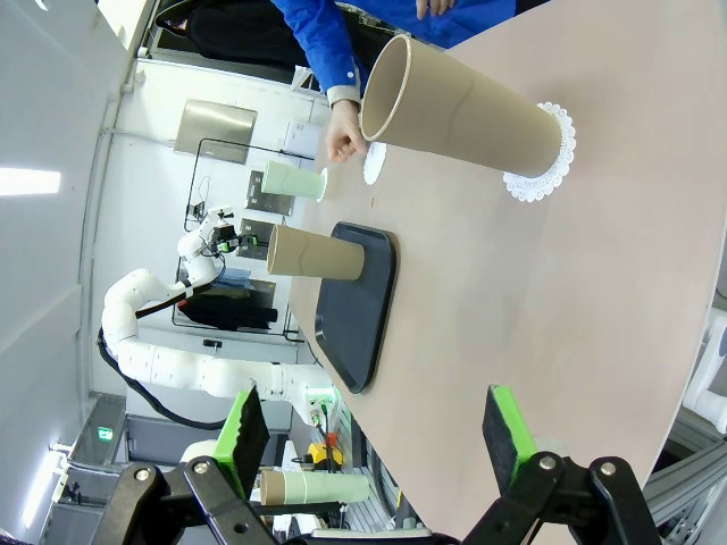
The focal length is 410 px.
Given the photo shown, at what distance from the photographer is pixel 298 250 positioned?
25.96 inches

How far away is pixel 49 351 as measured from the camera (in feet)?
8.840

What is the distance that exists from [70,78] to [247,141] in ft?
6.838

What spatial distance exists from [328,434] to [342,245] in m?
0.630

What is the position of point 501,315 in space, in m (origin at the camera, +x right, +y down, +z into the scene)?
(0.122, 0.030, 0.370)

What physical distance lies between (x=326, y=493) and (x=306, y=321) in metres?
0.435

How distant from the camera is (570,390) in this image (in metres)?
0.279

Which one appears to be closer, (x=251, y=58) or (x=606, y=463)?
(x=606, y=463)

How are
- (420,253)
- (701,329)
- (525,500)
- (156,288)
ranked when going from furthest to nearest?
(156,288)
(420,253)
(701,329)
(525,500)

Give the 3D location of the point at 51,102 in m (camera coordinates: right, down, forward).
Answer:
(-2.252, -1.276, 2.077)

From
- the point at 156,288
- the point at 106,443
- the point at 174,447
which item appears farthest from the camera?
the point at 174,447

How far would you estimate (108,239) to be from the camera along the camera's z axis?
12.128ft

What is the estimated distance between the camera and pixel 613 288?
0.838ft

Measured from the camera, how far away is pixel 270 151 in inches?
165.75

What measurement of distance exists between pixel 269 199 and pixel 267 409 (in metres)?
2.394

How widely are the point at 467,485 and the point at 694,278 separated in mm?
287

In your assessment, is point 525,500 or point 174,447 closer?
point 525,500

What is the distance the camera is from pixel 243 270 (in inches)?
168.31

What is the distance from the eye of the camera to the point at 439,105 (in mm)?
265

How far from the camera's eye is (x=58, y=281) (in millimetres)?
2856

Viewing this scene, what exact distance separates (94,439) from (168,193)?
278.7 centimetres

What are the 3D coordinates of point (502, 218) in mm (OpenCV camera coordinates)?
(129, -63, 385)

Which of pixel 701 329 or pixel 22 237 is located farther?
pixel 22 237
